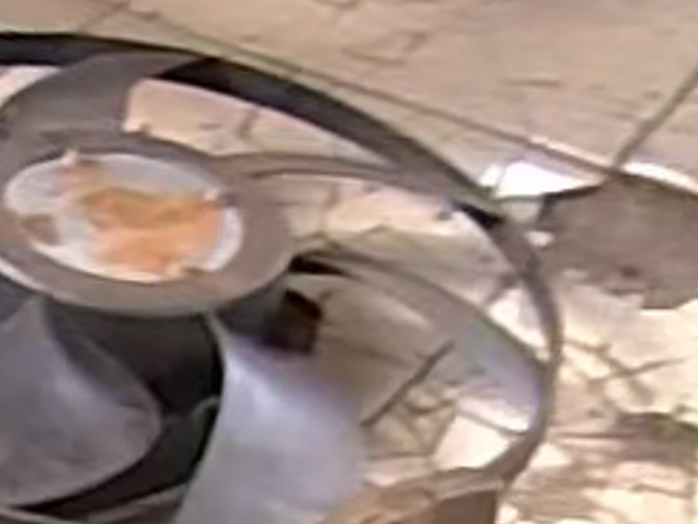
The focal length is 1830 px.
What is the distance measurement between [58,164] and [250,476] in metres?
0.24

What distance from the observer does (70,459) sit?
0.81 meters

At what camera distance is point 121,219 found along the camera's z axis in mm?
934

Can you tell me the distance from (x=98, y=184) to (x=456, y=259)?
250 mm

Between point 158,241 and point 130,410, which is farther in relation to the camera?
point 158,241

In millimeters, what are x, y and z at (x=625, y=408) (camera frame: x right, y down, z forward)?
(148, 79, 1012)

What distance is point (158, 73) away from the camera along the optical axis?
1112 mm

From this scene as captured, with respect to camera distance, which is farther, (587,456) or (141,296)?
(587,456)

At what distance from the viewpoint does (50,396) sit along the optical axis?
0.84 m

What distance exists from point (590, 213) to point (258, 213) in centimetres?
27.8

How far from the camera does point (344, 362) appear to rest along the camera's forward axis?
3.403ft

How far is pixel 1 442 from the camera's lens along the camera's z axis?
31.79 inches

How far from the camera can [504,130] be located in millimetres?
1260

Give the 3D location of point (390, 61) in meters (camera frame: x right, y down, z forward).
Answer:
(0.028, -0.141, 1.325)

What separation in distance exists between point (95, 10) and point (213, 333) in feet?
1.83

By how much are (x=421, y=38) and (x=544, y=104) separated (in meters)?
0.12

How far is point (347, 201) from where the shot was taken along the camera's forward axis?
1160mm

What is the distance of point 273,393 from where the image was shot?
0.88m

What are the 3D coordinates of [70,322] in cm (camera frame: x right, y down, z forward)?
(-13.3, 2.8, 86.6)

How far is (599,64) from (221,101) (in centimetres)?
29.3
